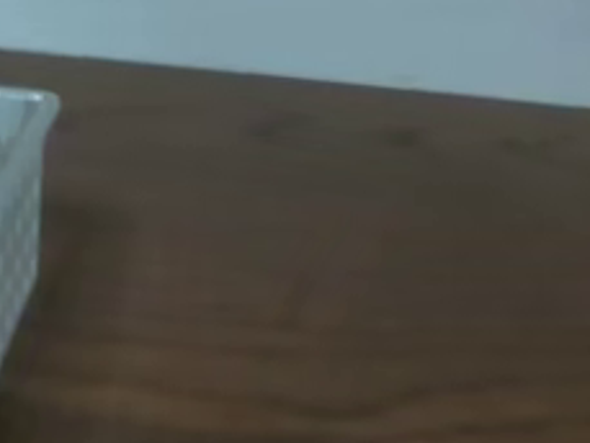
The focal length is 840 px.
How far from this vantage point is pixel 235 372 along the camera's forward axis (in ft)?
1.167

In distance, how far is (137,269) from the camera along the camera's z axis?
405 millimetres

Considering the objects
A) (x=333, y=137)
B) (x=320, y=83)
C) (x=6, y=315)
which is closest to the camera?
(x=6, y=315)

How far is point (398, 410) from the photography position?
0.350 metres

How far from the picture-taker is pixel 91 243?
418 millimetres

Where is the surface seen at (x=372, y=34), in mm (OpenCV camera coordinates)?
(55, -135, 603)

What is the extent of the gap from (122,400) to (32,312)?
0.068m

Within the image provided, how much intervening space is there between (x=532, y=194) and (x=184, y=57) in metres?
0.265

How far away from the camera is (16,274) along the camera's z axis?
0.338 metres

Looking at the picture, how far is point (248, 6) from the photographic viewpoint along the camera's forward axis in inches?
23.16

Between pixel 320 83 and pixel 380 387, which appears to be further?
pixel 320 83

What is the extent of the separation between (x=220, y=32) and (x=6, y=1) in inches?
6.13

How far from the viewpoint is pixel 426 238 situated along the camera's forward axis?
461 millimetres

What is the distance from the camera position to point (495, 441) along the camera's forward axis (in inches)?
13.47

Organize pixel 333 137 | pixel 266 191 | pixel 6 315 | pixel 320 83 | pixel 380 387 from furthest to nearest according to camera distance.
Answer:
1. pixel 320 83
2. pixel 333 137
3. pixel 266 191
4. pixel 380 387
5. pixel 6 315

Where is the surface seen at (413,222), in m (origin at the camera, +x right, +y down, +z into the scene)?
(0.065, 0.000, 0.475)

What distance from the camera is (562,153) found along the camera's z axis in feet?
1.873

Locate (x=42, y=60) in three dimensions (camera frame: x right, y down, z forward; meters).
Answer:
(-0.185, -0.118, 0.596)

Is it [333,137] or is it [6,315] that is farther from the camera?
[333,137]

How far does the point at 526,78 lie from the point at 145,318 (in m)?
0.373

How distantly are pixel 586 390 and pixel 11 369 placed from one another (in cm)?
24.5

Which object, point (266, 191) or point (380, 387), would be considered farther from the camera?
point (266, 191)

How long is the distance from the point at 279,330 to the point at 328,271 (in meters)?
0.054
